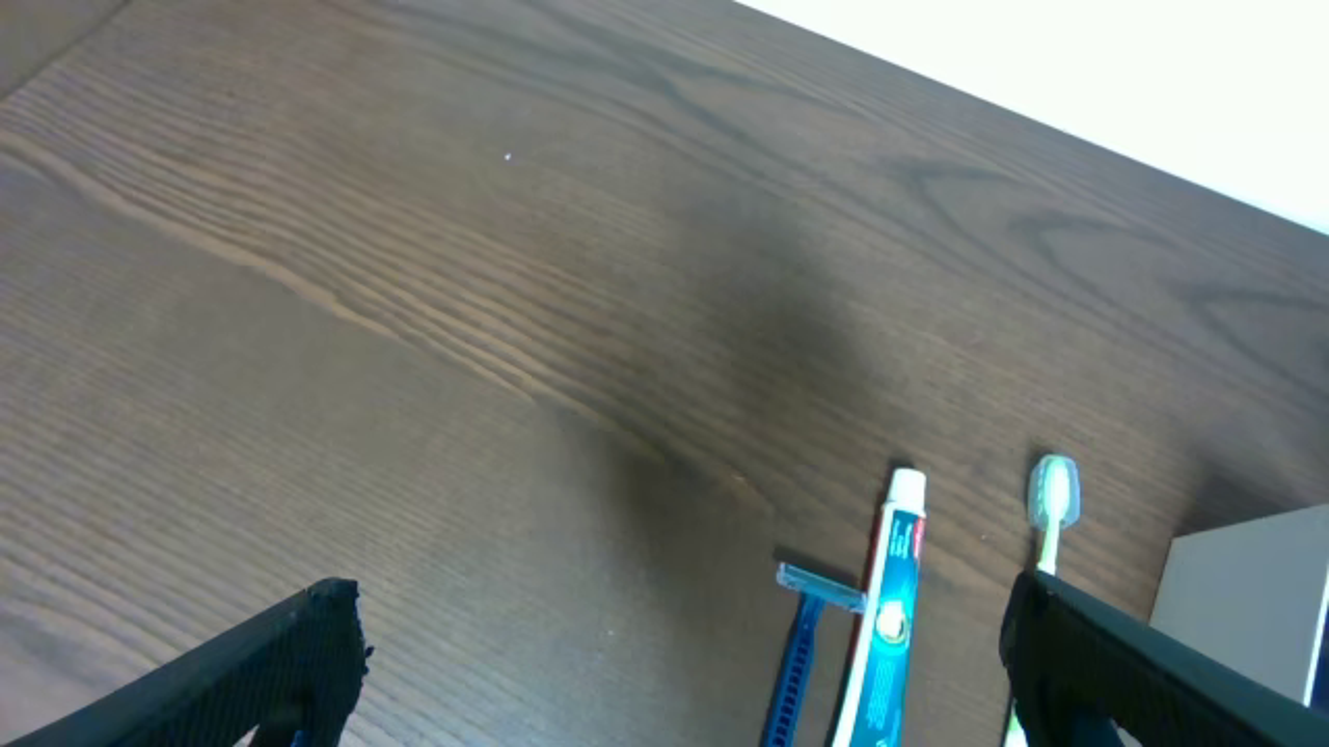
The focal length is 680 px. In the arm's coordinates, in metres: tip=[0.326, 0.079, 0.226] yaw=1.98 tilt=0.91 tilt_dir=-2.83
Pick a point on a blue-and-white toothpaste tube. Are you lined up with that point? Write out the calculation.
Blue-and-white toothpaste tube: pixel (869, 677)
Going straight down, the gripper lands at: (601, 669)
Error right in the image ≈ 0.121 m
Error up in the image ≈ -0.003 m
Image right, in the arm's axes = (cos(yaw), sin(yaw)) = (cos(1.98), sin(1.98)) = (-0.398, 0.917)
Image up, in the arm's axes = (-sin(yaw), cos(yaw)) = (-0.917, -0.398)
Move = error right × image right + error up × image up = 0.121 × (-0.398, 0.917) + (-0.003) × (-0.917, -0.398) = (-0.045, 0.112) m
New position = tip + move = (0.326, 0.079) + (-0.045, 0.112) = (0.281, 0.191) m
Length of the move = √((-0.045)² + 0.112²) = 0.121 m
Lined up (within 0.02 m)? 0.121 ≥ 0.02, so no
